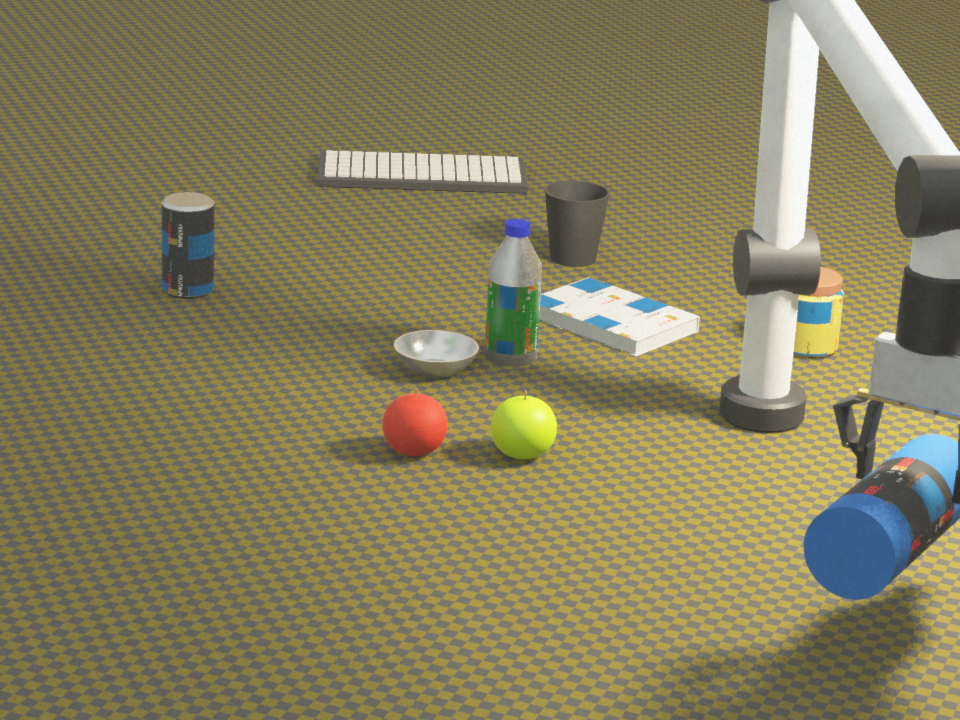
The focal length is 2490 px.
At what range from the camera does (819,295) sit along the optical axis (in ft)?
9.856

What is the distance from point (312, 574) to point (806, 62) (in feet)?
2.571

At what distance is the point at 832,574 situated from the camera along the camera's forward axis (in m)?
2.247

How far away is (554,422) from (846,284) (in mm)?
720

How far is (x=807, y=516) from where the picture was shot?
2.628 metres

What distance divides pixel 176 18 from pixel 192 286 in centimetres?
137.0

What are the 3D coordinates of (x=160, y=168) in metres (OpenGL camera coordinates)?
(-0.463, 0.278, -3.604)

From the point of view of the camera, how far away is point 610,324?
120.42 inches

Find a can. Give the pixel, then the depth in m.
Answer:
(187,245), 3.098 m

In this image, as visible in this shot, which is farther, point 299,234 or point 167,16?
point 167,16

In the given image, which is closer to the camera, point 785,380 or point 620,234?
point 785,380

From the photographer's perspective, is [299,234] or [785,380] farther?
[299,234]

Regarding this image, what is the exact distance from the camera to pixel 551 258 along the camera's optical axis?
3.318m

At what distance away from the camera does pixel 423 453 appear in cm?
270.8

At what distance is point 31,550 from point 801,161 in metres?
0.935

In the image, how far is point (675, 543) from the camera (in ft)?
8.382

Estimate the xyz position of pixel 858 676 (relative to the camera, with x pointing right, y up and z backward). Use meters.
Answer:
(0.353, -0.295, -2.316)

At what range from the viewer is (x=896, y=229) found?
350.2 cm

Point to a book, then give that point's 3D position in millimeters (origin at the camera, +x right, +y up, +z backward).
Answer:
[615,316], at (168, 54, -3084)
